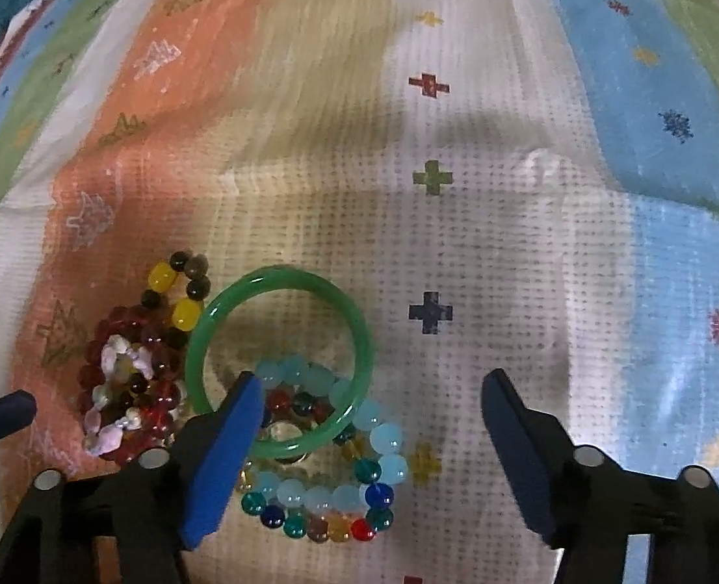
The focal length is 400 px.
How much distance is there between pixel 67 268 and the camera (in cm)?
18.5

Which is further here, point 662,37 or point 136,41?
point 136,41

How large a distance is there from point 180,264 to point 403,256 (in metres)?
0.102

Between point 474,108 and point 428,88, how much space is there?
25 mm

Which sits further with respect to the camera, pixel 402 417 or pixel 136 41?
pixel 136 41

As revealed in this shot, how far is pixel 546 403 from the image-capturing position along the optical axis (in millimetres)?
133

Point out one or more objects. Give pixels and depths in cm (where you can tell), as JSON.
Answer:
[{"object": "woven striped cloth", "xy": [510, 182], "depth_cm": 15.1}, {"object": "green bangle", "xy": [281, 364]}, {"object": "red bracelet", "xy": [140, 377]}, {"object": "multicolored glass bead bracelet", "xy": [325, 507]}]

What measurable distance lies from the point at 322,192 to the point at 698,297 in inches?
6.91

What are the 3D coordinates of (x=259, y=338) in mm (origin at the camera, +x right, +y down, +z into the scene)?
(-41, 19, 160)

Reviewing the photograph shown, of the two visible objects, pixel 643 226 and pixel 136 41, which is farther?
pixel 136 41

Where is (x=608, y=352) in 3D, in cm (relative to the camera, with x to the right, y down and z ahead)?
(9.6, 2.4, 13.2)

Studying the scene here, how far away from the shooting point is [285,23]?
210 millimetres

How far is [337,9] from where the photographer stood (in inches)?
8.13

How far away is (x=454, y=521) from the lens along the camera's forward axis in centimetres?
12.7

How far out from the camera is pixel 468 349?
0.143m

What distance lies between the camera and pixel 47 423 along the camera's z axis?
0.516 ft

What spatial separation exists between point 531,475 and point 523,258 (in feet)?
0.305

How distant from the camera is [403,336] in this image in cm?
14.9
